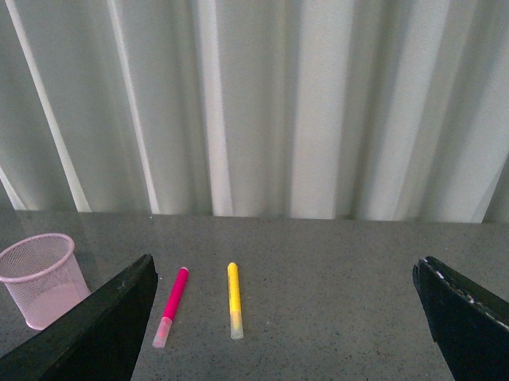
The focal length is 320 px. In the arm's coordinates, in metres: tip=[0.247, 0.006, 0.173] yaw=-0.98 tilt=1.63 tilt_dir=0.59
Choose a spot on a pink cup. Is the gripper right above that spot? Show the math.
Pink cup: pixel (36, 281)
Where the gripper would land: below the picture
Error right in the picture ≈ -0.276 m
Error up in the picture ≈ 0.207 m
Picture right, in the arm's axes = (cos(yaw), sin(yaw)) = (cos(-0.98), sin(-0.98)) = (0.557, -0.830)
Picture up, in the arm's axes = (-sin(yaw), cos(yaw)) = (0.830, 0.557)
Move = error right · picture right + error up · picture up = -0.276 · (0.557, -0.830) + 0.207 · (0.830, 0.557) = (0.018, 0.344) m
Goal = tip + move = (0.247, 0.006) + (0.018, 0.344) = (0.265, 0.350) m
Length of the move = √(0.018² + 0.344²) = 0.344 m
Lined up (within 0.02 m)? 0.344 ≥ 0.02, so no
